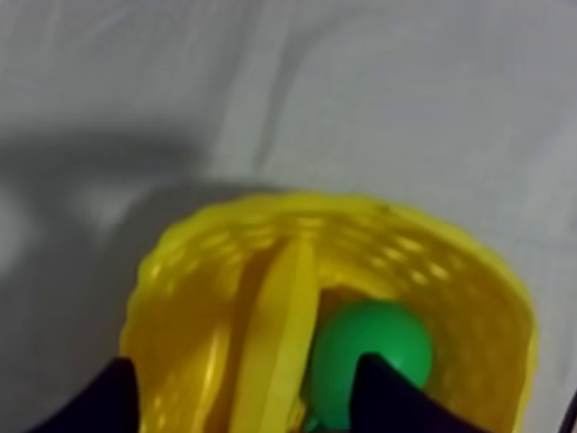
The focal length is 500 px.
Which is farther away in this picture, the spot at (450, 374) or the spot at (463, 204)? -> The spot at (463, 204)
Distance of the spot at (531, 117) from the lens? A rough figure will do. -> Approximately 34 centimetres
what is distance of the spot at (537, 252) to the camera
A rough figure will do. -> Approximately 33 centimetres
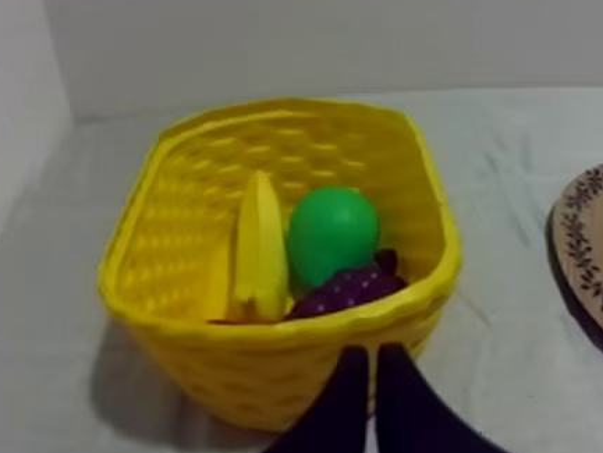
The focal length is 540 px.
Which is farther away in this picture, the spot at (577, 17) or the spot at (290, 395)? -> The spot at (577, 17)
Distance of the spot at (364, 215) from the lens? A rough figure will do. -> Approximately 36 centimetres
what is distance of the spot at (490, 404) to the camera
A rough figure will do. -> Approximately 30 centimetres
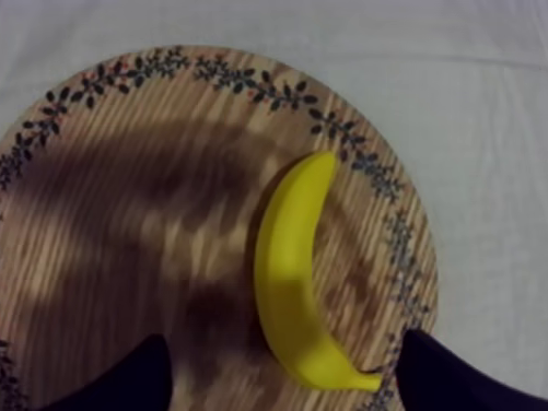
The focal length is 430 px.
Which is farther away in this picture, the spot at (48, 335) or the spot at (251, 44)? -> The spot at (251, 44)
Distance of the spot at (315, 370) from the lens? A rough figure will do. -> Approximately 25 centimetres
what is distance of the spot at (54, 161) to the camera
A rough figure will do. -> Approximately 26 centimetres
